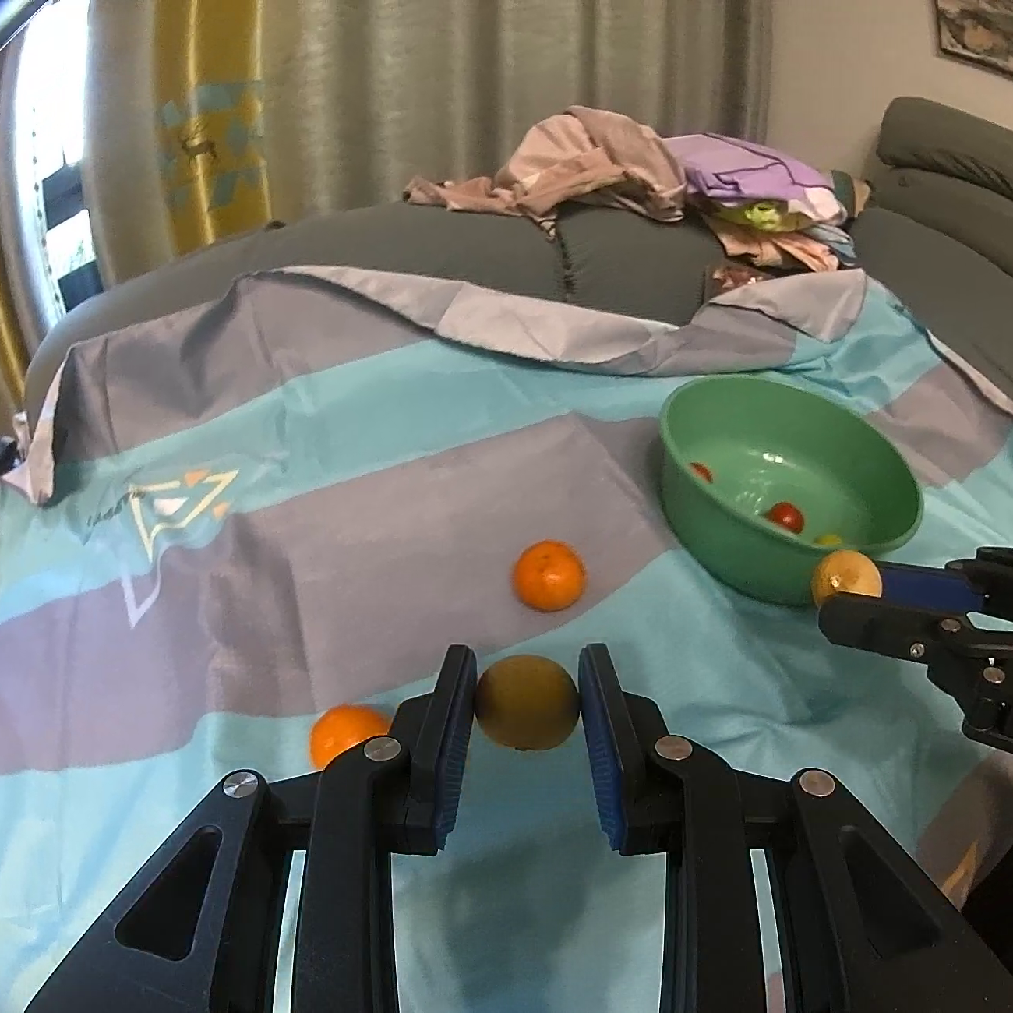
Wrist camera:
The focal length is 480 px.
[INFO] true width of the orange @ (548, 575) (centimetres): 4
[INFO] camera-to-yellow-green fruit @ (527, 701) distance (centimetres): 11
[INFO] estimated depth of the orange @ (548, 575) (centimetres): 27
